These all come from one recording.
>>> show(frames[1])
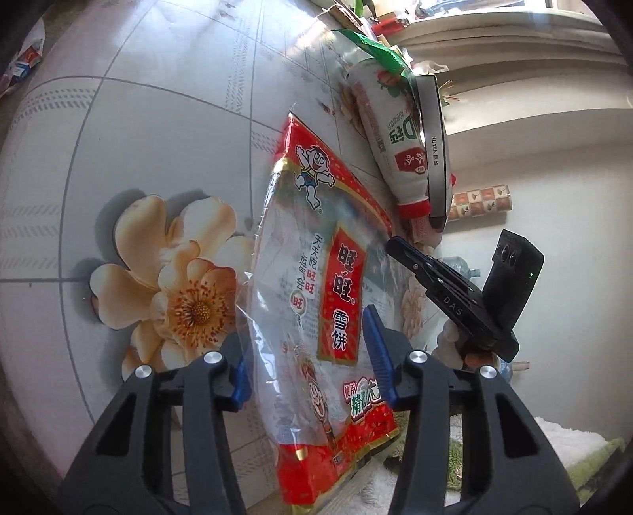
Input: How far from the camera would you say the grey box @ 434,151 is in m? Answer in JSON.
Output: {"result_m": 0.250}
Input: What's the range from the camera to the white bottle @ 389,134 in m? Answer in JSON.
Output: {"result_m": 0.237}
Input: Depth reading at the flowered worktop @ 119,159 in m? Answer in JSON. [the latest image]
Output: {"result_m": 0.076}
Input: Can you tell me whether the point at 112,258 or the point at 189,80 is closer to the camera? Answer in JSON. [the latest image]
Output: {"result": "point at 112,258"}
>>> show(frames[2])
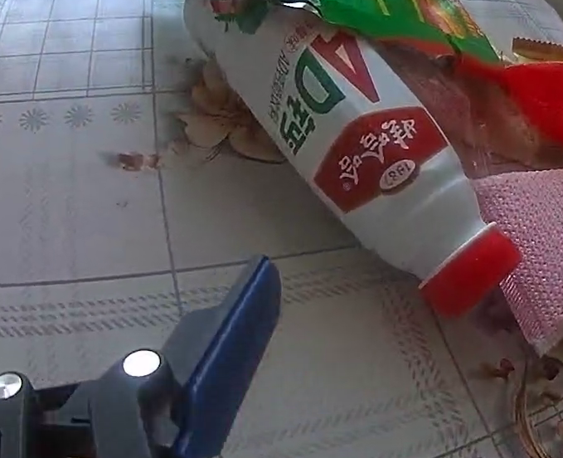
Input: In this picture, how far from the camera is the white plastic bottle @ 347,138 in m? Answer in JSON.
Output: {"result_m": 0.183}
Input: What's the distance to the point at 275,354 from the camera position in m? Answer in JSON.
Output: {"result_m": 0.190}
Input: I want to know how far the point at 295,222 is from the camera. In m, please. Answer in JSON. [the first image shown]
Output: {"result_m": 0.152}
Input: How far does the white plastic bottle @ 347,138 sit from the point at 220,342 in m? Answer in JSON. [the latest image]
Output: {"result_m": 0.110}
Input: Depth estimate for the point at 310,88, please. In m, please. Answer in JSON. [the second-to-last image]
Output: {"result_m": 0.197}
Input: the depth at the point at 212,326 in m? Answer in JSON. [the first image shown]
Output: {"result_m": 0.105}
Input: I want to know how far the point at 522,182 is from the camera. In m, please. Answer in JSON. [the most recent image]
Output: {"result_m": 0.220}
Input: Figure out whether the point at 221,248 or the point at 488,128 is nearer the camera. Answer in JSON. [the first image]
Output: {"result": "point at 221,248"}
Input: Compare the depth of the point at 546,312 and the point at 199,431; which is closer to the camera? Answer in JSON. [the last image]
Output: {"result": "point at 199,431"}
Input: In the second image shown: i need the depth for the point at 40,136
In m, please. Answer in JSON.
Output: {"result_m": 0.221}
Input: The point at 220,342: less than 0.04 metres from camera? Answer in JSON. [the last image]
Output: {"result": false}
